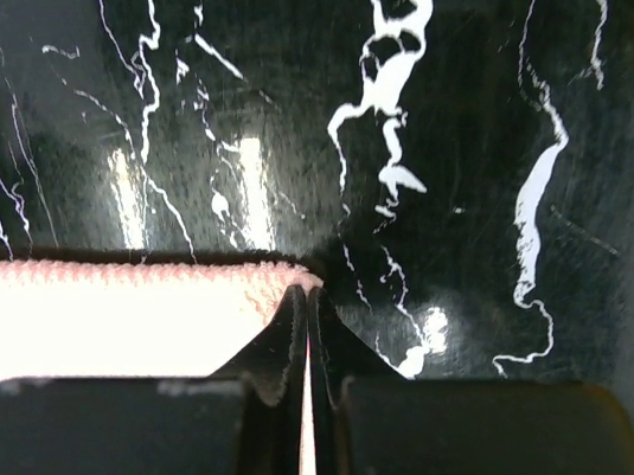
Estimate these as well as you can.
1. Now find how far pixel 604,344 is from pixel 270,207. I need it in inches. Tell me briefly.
Measured point to point, pixel 270,207 and pixel 604,344 are 4.3 in apart.
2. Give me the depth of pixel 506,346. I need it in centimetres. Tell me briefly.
Seen from the camera, pixel 506,346 lies at a depth of 14.5 cm.
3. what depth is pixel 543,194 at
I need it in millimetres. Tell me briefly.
In this image, the depth of pixel 543,194 is roughly 127 mm.
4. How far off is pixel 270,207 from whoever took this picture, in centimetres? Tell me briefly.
Along the camera's viewing axis, pixel 270,207 is 14.6 cm out.
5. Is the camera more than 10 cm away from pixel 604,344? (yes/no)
Yes
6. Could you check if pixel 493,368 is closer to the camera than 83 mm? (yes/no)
No
